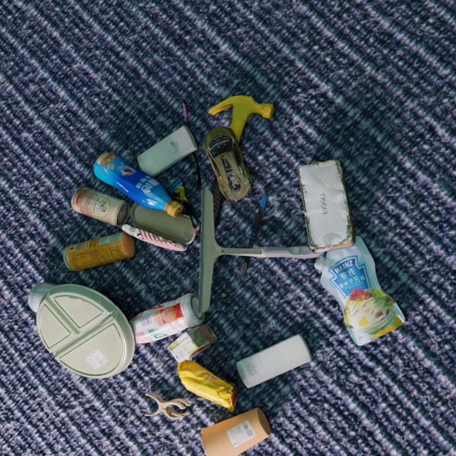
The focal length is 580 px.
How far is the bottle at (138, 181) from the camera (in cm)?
120.3
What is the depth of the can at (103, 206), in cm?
124.3
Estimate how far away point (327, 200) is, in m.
1.079
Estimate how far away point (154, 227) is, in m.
1.162
